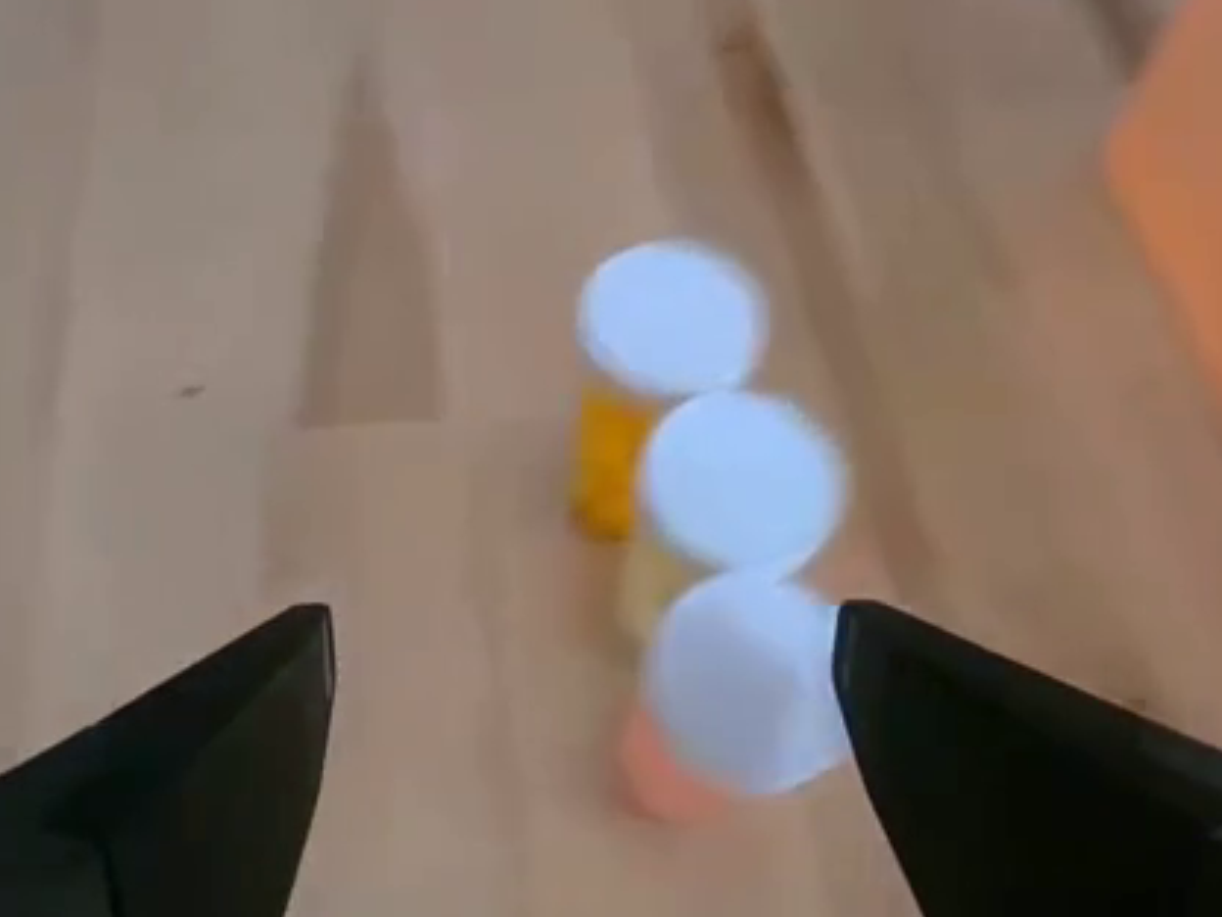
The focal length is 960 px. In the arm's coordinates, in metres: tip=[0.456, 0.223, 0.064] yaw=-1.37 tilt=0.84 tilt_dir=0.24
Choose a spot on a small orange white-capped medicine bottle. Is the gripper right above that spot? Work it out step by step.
Small orange white-capped medicine bottle: pixel (674, 310)
Spot straight below the gripper: (580, 753)
Offset right in the picture ≈ 0.013 m
Offset up in the picture ≈ 0.049 m
Picture right, in the arm's axes = (cos(yaw), sin(yaw)) = (cos(-1.37), sin(-1.37)) = (0.199, -0.980)
Picture up, in the arm's axes = (-sin(yaw), cos(yaw)) = (0.980, 0.199)
Move = offset right × picture right + offset up × picture up = 0.013 × (0.199, -0.980) + 0.049 × (0.980, 0.199) = (0.051, -0.003) m
Target = tip + move = (0.456, 0.223) + (0.051, -0.003) = (0.507, 0.220) m
Length of the move = √(0.051² + (-0.003)²) = 0.051 m
Lined up (within 0.02 m)? 0.051 ≥ 0.02, so no
